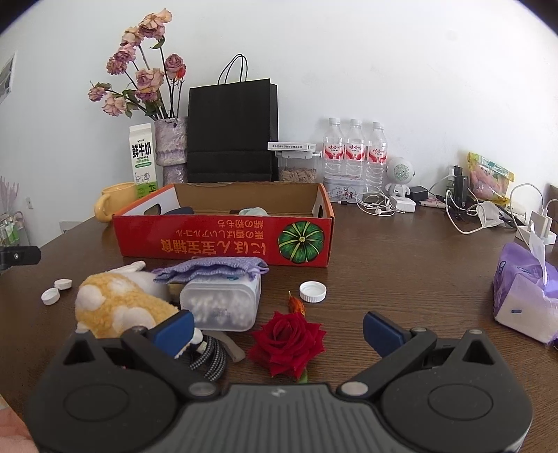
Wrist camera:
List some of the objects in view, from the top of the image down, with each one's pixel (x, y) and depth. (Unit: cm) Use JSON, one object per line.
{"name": "black paper bag", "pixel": [231, 126], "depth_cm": 63.9}
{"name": "flower vase", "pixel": [171, 133], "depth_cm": 65.9}
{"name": "clear water bottle", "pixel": [377, 146], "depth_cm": 65.7}
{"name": "white milk carton", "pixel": [142, 146], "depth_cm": 64.3}
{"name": "clear water bottle", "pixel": [333, 148], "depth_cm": 67.8}
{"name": "clear water bottle", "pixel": [355, 152], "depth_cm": 66.8}
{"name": "clear plastic container", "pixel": [301, 166], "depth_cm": 64.6}
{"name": "yellow mug", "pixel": [113, 198], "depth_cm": 50.4}
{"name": "red cardboard box", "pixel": [287, 223], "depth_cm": 32.0}
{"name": "purple cloth", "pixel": [183, 273], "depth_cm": 22.5}
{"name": "white bottle cap", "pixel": [313, 292], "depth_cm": 28.3}
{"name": "clear plastic container", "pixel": [215, 302], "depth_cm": 20.1}
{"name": "yellow plush toy", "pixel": [107, 304], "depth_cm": 15.3}
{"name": "red rose", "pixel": [285, 344], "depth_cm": 18.4}

